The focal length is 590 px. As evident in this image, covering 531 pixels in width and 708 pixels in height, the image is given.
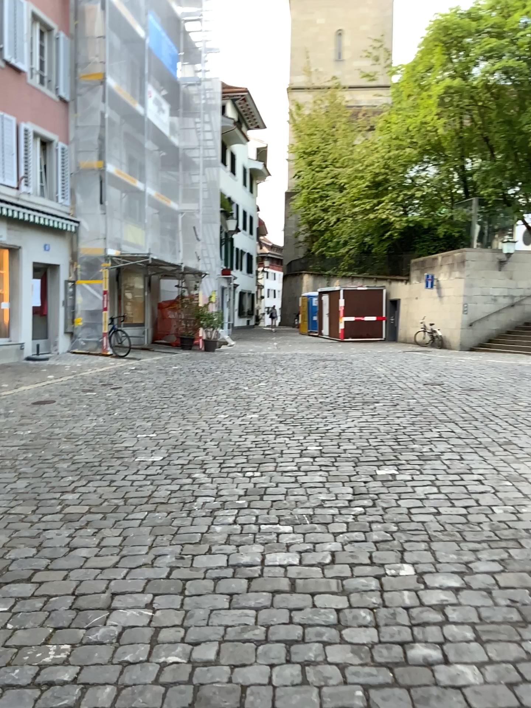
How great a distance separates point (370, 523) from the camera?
335 cm

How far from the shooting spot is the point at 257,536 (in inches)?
126

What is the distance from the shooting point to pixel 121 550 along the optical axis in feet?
10.0

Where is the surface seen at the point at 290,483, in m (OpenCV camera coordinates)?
(0.17, 0.92, 4.11)

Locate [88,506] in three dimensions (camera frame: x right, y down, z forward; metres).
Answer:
(-1.13, 0.98, 3.74)

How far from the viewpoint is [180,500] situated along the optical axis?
380 centimetres

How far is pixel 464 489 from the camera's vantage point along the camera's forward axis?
12.7 feet

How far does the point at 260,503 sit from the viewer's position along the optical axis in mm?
3713

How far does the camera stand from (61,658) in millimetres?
2166

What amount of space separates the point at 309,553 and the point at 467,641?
0.95m

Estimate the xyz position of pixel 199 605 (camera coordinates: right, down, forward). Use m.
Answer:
(-0.29, 1.08, 2.49)

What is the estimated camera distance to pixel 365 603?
248cm

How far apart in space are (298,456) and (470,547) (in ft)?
6.61

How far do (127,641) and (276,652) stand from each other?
577 millimetres

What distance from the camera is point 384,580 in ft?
8.73
